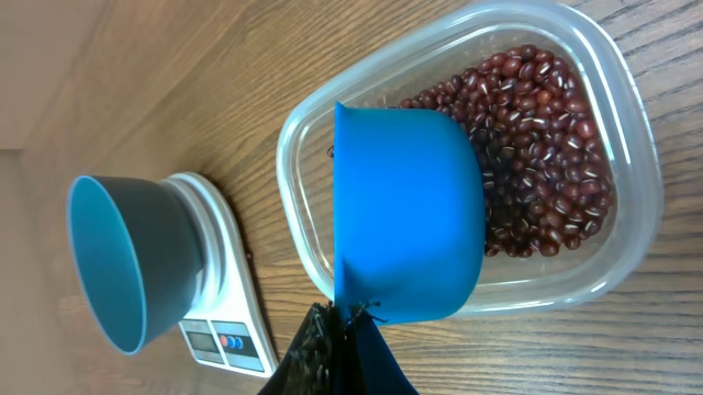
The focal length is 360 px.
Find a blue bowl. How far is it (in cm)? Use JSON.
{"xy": [135, 246], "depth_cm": 27.0}
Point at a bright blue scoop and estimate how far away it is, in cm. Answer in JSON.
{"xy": [428, 264], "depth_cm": 10.6}
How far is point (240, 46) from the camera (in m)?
0.32
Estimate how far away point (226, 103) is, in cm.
34.0
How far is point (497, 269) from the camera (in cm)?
17.2
